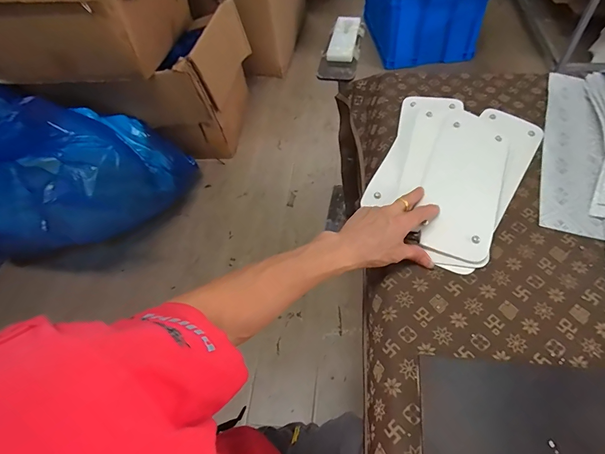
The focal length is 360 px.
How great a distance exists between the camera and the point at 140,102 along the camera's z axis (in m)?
1.341

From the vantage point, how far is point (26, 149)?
1.134 m

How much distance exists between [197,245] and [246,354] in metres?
0.502

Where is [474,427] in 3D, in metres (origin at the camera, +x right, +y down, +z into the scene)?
(0.196, 0.228, 0.388)

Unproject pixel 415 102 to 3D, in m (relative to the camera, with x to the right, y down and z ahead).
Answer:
(0.233, -0.256, 0.712)

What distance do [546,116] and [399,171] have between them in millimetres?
341

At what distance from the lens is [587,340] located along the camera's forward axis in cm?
42.5

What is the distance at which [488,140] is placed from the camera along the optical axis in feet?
2.009

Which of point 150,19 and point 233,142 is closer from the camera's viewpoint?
point 150,19

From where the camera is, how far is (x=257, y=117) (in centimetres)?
185.8

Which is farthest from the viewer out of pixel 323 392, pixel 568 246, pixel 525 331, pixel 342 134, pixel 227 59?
pixel 227 59

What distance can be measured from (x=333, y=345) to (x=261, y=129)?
1.128 meters

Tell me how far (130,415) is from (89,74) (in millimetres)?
1310

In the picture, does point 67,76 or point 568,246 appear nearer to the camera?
point 568,246

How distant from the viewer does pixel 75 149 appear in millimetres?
1141

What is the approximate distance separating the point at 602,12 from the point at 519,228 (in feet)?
7.053

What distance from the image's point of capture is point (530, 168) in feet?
1.937

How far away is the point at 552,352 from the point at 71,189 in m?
1.190

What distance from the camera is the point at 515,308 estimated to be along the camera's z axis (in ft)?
1.514

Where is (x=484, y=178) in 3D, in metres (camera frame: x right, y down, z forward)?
(0.304, -0.080, 0.567)

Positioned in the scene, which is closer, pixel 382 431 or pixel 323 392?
pixel 382 431

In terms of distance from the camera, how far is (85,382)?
0.670ft

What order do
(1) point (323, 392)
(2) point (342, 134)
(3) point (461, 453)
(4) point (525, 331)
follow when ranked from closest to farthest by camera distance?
(3) point (461, 453) < (4) point (525, 331) < (2) point (342, 134) < (1) point (323, 392)
